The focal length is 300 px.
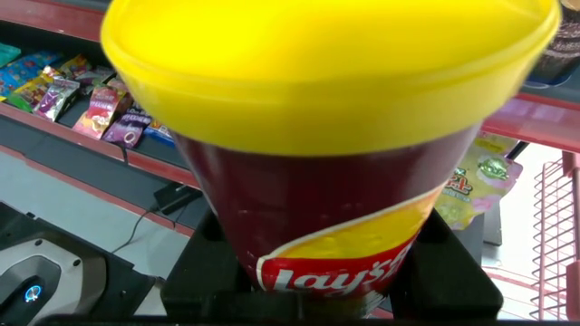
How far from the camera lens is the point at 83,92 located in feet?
3.020

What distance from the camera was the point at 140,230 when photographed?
120.6cm

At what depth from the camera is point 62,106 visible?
88.0 centimetres

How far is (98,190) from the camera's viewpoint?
1214 mm

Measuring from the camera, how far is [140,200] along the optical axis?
1.161 m

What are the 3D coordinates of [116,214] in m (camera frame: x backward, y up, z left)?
(-1.251, -0.206, 0.701)

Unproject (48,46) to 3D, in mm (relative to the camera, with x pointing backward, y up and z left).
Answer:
(-1070, 416, 837)

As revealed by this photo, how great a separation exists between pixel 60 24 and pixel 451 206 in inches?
26.61

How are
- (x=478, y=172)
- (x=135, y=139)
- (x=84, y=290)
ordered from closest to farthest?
(x=84, y=290) < (x=478, y=172) < (x=135, y=139)

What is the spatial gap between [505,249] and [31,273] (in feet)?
3.986

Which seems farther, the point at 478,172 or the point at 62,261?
the point at 478,172

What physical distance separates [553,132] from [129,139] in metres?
0.835

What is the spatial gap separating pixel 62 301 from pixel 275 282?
1.197 ft

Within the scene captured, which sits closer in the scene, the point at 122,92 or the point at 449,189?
the point at 449,189

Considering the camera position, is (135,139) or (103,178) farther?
(103,178)

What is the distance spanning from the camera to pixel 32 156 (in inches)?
52.27

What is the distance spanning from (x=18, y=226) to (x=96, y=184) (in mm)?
940

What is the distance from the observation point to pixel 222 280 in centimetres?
7.7

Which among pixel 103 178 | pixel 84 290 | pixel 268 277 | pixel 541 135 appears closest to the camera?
pixel 268 277

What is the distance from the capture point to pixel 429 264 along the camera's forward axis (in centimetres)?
7.9

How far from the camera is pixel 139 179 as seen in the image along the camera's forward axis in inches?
47.16

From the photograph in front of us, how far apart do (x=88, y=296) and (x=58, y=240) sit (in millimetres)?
90

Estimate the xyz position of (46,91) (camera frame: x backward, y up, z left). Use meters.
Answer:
(-0.920, 0.221, 0.726)
